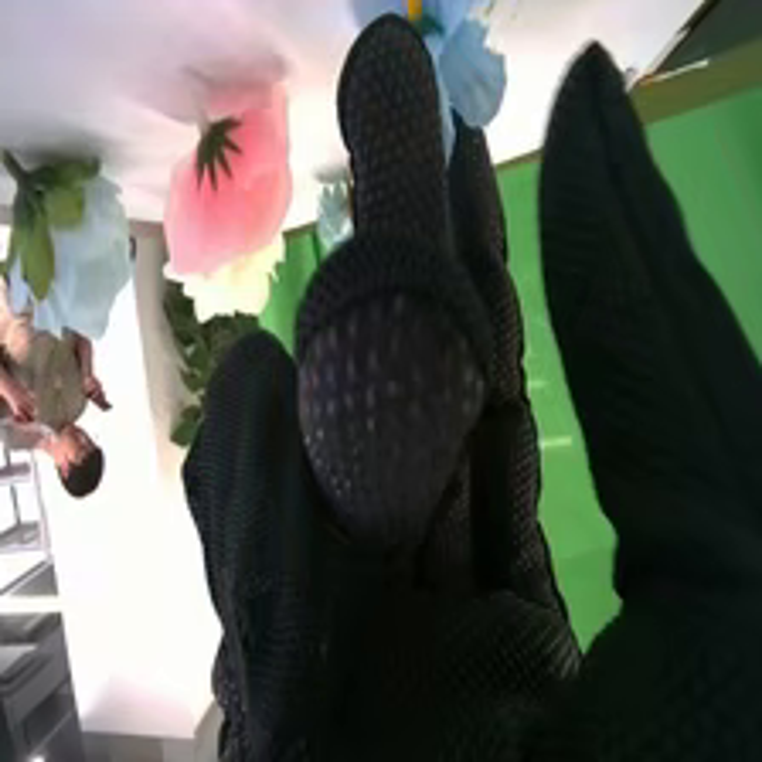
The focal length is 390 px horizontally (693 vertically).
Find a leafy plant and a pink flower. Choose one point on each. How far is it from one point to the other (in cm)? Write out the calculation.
Leafy plant: at (202, 348), depth ~ 276.5 cm
Pink flower: at (229, 199), depth ~ 12.7 cm
Gap in the image plane ~ 126.8 cm
Depth gap = 276.5 - 12.7 = 263.8 cm
Total distance = sqrt(gap in the image plane**2 + depth gap**2) = sqrt(126.8**2 + 263.8**2) = 292.7 cm
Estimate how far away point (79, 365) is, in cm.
215.0
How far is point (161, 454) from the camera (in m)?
2.697
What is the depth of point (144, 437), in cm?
266.9
